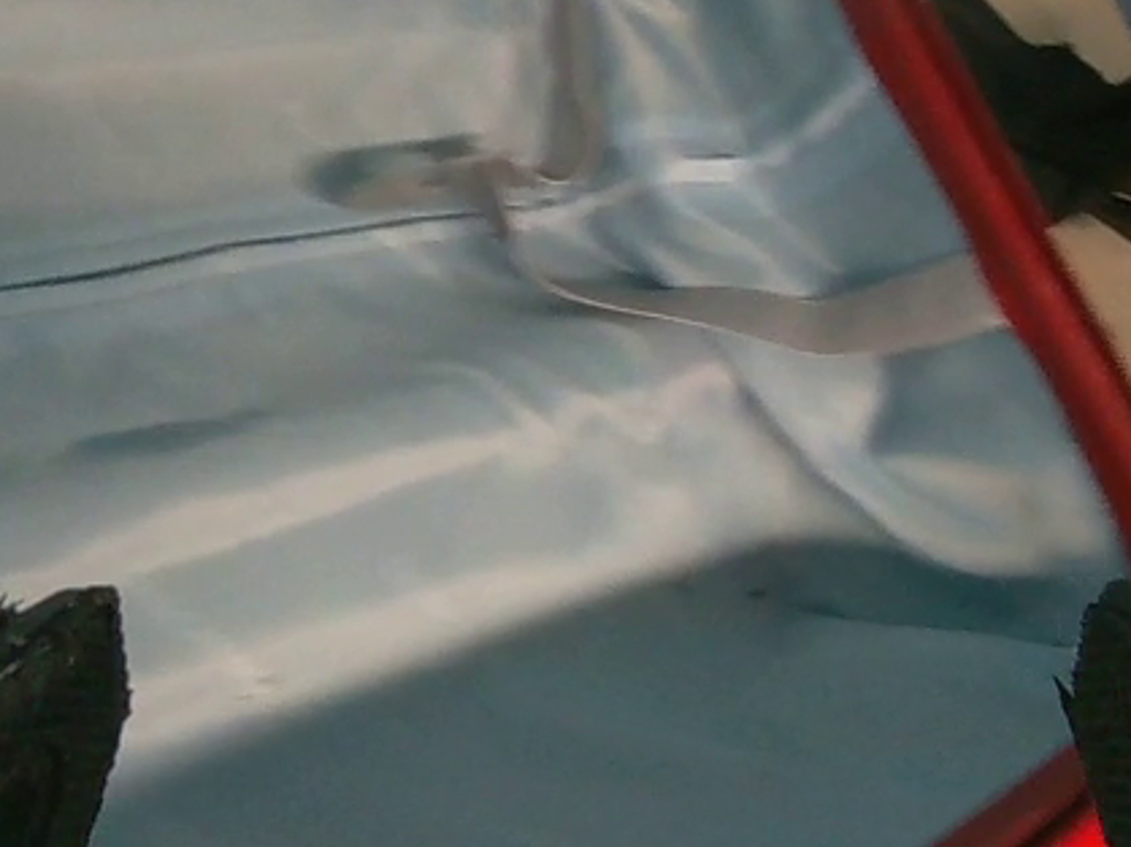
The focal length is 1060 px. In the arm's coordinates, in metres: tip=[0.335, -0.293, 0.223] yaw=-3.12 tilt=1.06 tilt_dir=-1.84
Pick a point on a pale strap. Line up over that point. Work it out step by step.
Pale strap: pixel (764, 320)
Spot straight below the gripper: (219, 792)
Offset right in the picture ~ 0.133 m
Offset up in the picture ~ 0.133 m
Picture right, in the arm's axes = (cos(yaw), sin(yaw)) = (cos(-3.12), sin(-3.12)) = (-1.000, -0.022)
Picture up, in the arm's axes = (-sin(yaw), cos(yaw)) = (0.022, -1.000)
Move = offset right * picture right + offset up * picture up = 0.133 * (-1.000, -0.022) + 0.133 * (0.022, -1.000) = (-0.130, -0.136) m
Target = tip + move = (0.335, -0.293) + (-0.130, -0.136) = (0.205, -0.429) m
Length of the move = sqrt((-0.130)**2 + (-0.136)**2) = 0.188 m
Already lined up (within 0.02 m)? 0.188 >= 0.02, so no
